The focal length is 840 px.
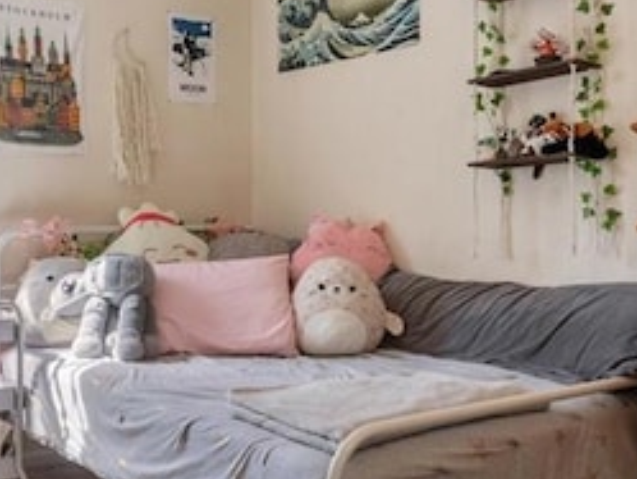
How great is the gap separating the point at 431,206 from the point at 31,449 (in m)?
1.96

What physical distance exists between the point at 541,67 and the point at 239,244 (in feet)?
4.56

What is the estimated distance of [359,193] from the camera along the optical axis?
12.6ft

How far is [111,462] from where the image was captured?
2.46 meters

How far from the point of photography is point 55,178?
360cm

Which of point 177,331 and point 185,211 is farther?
point 185,211

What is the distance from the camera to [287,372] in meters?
2.81

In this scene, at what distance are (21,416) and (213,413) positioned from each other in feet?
3.79

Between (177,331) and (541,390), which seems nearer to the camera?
(541,390)

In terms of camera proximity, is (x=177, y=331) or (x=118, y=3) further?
(x=118, y=3)

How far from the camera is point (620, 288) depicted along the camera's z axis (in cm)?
289

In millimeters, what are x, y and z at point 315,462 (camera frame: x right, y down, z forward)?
(-15, 482, 1892)

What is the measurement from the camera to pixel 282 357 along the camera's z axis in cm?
310

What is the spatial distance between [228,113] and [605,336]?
217 cm

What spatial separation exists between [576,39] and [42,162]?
212cm

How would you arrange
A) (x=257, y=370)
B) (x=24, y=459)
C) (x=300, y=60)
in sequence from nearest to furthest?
(x=257, y=370) → (x=24, y=459) → (x=300, y=60)

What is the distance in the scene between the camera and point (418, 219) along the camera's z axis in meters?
3.62

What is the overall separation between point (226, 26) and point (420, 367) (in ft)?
6.94

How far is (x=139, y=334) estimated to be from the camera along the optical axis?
292cm

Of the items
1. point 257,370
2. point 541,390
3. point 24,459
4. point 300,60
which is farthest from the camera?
point 300,60

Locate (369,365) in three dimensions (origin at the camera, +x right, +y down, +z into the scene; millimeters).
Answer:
(153, 420, 2968)

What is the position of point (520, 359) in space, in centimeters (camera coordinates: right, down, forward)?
(62, 39, 296)

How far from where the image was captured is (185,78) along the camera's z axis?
4061mm
